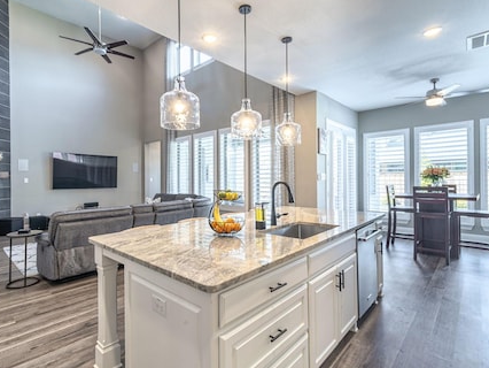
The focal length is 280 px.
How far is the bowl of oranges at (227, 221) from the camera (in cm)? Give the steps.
Opposite edges: (211, 209), (240, 232)
Actual span ≈ 25.8 cm
Span in pixels = √((240 - 211)² + (232 - 209)²) = 37 px
Depth = focal length · actual span / span in pixels = 280 · 25.8 / 37 = 195.2 cm
